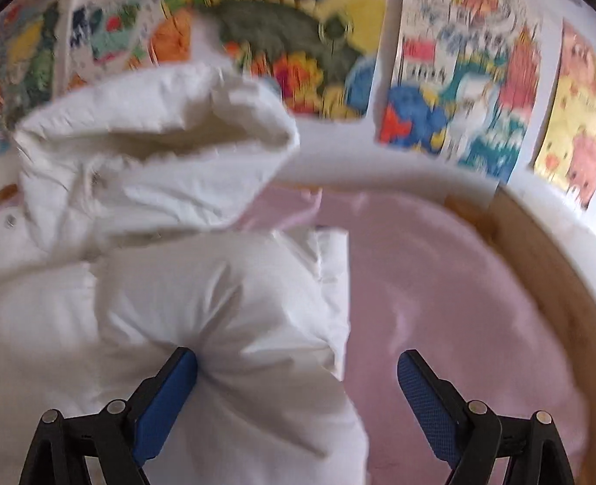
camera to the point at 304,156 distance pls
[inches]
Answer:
15.3 inches
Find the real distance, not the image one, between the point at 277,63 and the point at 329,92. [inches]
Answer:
3.3 inches
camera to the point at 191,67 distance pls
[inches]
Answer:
9.2 inches
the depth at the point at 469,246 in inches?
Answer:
8.1 inches
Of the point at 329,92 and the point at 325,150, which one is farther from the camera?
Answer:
The point at 325,150
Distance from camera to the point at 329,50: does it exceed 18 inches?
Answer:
Nope
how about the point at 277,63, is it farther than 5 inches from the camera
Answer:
Yep
